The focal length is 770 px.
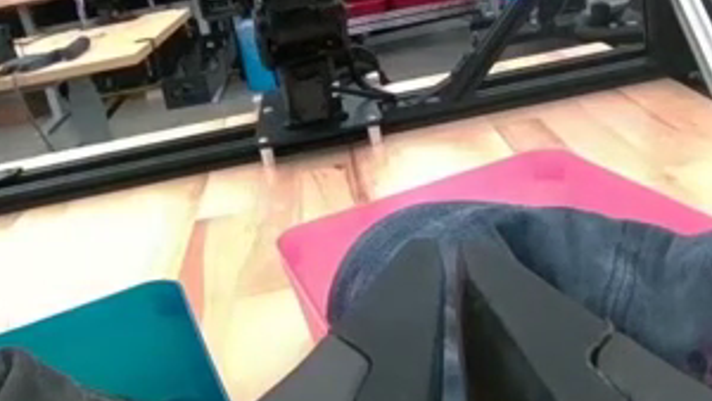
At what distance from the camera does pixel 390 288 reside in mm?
88

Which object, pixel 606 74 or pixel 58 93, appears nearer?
pixel 606 74

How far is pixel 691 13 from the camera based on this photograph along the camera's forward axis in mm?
719

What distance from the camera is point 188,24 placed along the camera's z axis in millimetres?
2336

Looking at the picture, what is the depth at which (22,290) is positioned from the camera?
2.007ft

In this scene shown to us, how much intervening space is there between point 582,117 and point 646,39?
134mm

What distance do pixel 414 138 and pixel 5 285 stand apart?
0.38 m

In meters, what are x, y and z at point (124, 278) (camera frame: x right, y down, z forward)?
(-0.176, 0.059, 0.598)

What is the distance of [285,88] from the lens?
0.76m

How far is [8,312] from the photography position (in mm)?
583

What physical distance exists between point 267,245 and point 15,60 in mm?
1708

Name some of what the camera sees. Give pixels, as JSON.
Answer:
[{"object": "denim hat", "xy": [613, 281]}]

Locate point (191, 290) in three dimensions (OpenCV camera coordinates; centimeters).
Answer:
(-11.7, 6.4, 56.1)

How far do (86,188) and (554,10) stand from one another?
0.52 m

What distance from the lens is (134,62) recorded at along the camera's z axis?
186.5cm

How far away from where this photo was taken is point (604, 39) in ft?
2.81

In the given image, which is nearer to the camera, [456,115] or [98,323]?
[98,323]

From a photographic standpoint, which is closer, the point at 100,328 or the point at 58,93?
the point at 100,328
